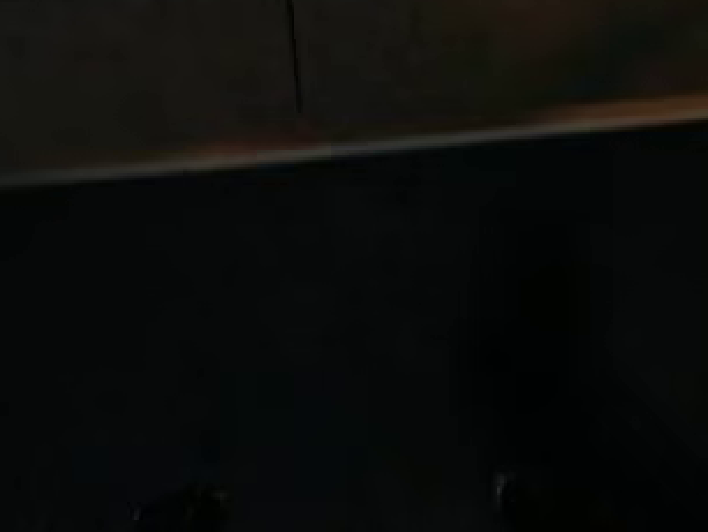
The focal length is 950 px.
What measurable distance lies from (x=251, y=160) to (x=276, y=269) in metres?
0.087

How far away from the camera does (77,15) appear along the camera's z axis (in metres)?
0.444

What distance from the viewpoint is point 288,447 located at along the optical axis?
716 mm

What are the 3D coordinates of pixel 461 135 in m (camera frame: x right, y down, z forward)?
(0.081, -0.098, 0.732)

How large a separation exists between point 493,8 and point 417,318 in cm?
30.3

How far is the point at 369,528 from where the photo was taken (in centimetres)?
70.5

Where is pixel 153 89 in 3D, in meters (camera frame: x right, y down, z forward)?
(-0.113, -0.100, 0.535)

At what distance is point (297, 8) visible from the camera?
461 millimetres

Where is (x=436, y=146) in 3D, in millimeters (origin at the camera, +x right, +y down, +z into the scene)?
(63, -92, 748)

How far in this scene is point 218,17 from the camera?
1.512 feet

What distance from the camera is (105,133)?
23.45 inches

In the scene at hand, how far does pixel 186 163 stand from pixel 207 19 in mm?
250

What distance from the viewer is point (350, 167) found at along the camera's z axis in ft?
2.451

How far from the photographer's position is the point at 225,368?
0.726m

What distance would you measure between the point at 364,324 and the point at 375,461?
10.6 centimetres

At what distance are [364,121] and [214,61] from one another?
13.4 cm

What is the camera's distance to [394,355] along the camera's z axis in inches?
28.73

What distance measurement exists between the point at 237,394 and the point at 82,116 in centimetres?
25.7
